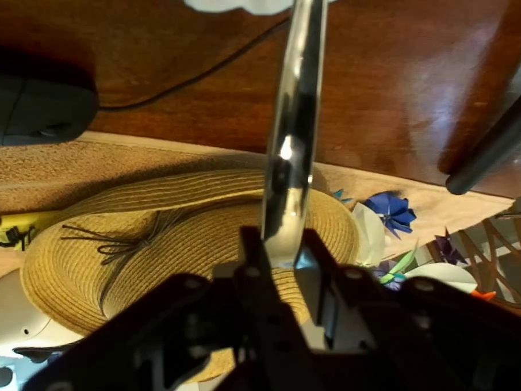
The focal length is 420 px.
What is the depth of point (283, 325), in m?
0.10
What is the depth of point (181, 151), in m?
0.31
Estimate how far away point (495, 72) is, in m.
0.29
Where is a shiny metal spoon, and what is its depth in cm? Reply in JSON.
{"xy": [295, 127], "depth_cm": 14.6}
